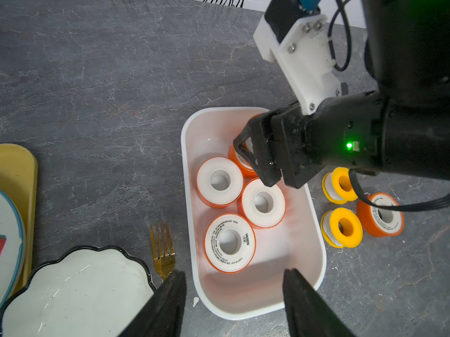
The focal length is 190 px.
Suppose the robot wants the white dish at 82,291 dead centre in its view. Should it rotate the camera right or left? left
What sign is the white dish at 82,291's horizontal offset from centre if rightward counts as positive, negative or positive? negative
